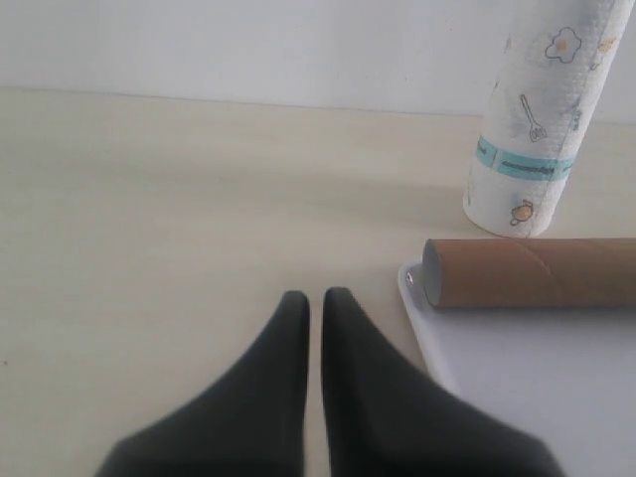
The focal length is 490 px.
<question>Looking through the wrist camera, on which side of the gripper would you not find the paper towel roll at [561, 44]: left or right?</question>
<answer>left</answer>
<question>If you faced the camera, which of your ears, right or left, would be farther from the cardboard tube?</question>
<answer>right</answer>
